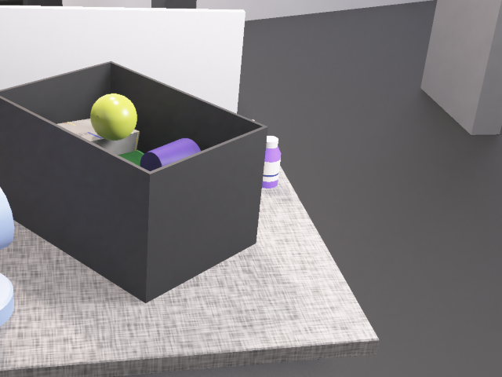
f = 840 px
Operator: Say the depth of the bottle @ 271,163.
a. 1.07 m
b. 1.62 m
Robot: b
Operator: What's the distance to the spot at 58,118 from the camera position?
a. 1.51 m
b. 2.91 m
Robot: a
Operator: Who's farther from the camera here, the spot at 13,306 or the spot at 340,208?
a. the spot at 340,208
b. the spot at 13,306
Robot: a
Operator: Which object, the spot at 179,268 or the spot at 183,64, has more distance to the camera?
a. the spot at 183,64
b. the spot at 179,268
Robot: a
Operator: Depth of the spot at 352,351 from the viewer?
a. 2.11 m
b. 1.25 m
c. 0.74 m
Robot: b
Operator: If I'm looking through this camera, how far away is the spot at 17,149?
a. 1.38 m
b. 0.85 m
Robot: a
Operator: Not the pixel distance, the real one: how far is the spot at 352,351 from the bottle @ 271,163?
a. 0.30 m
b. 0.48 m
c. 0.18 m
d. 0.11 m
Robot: b
